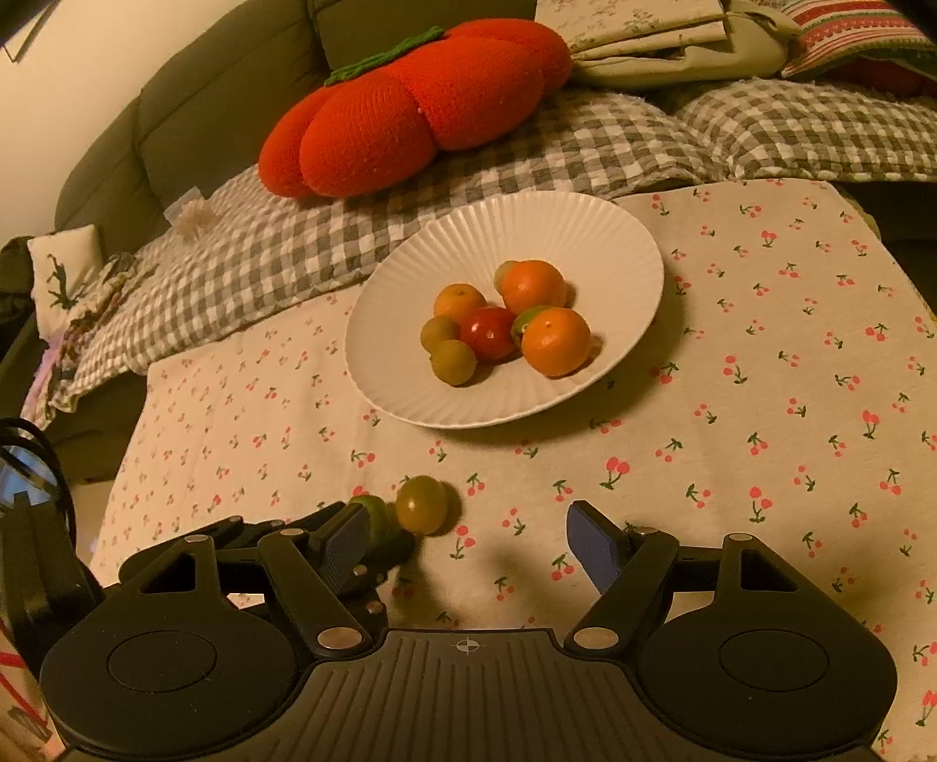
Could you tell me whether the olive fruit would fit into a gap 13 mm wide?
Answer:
no
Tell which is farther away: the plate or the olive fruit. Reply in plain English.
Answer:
The plate, by depth.
